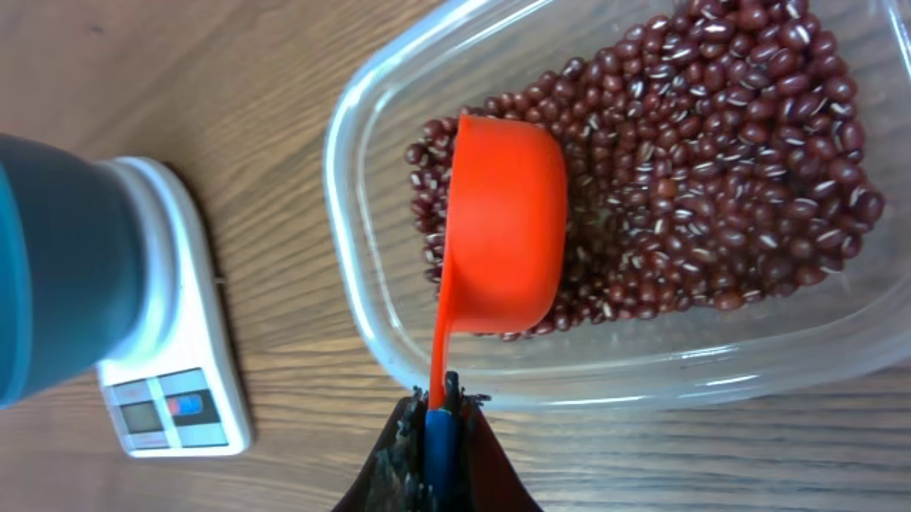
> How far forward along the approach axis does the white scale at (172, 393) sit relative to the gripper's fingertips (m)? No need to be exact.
0.18
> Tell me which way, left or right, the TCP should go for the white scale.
left
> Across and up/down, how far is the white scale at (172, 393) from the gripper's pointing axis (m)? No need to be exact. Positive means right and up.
-0.20, -0.15
